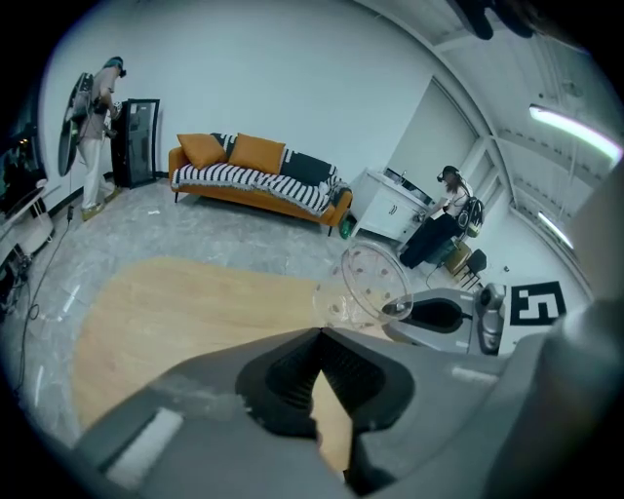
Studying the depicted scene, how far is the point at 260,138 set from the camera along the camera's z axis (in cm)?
121.4

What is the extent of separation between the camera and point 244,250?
40.33 inches

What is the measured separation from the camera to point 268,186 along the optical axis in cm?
112.6

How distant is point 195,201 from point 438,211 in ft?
8.69

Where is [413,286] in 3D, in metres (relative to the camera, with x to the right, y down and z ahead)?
(1.159, 0.384, 1.556)

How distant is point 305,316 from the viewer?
0.37 metres

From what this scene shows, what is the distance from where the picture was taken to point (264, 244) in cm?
115.6

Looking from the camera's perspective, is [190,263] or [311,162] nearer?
[190,263]

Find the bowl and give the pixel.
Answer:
(375, 283)

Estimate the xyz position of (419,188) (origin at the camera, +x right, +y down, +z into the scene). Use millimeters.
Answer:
(1711, -1093, 2040)

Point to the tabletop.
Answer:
(175, 311)

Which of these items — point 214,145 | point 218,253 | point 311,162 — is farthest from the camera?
point 311,162

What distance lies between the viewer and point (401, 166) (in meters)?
1.78

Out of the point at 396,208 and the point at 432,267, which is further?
the point at 432,267

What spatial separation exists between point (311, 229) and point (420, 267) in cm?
179.6

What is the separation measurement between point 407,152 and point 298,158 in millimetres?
1522

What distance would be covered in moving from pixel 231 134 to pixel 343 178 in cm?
142.8

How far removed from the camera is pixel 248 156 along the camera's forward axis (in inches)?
47.83

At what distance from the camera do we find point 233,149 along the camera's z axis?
118.2cm

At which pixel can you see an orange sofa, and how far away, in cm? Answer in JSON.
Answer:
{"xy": [255, 200], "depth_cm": 117.1}
